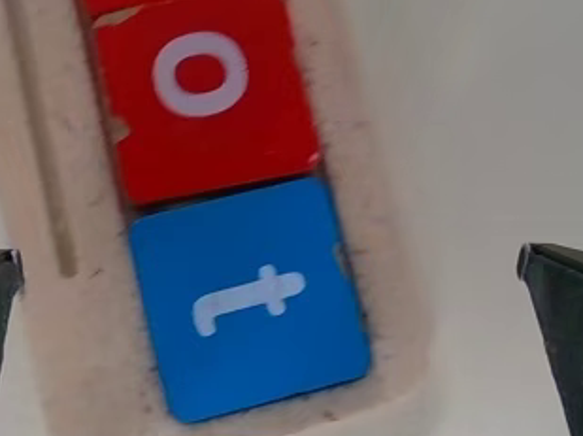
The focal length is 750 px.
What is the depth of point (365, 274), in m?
0.129
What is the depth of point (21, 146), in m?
0.124
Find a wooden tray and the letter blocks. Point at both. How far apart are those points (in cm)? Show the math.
Wooden tray: at (14, 134), depth ~ 12.4 cm
Letter blocks: at (206, 99), depth ~ 11.8 cm
Offset in the image plane ~ 3.3 cm
Depth offset = 12.4 - 11.8 = 0.6 cm
Total distance = sqrt(offset in the image plane**2 + depth offset**2) = sqrt(3.3**2 + 0.6**2) = 3.4 cm
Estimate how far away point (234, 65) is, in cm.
11.9
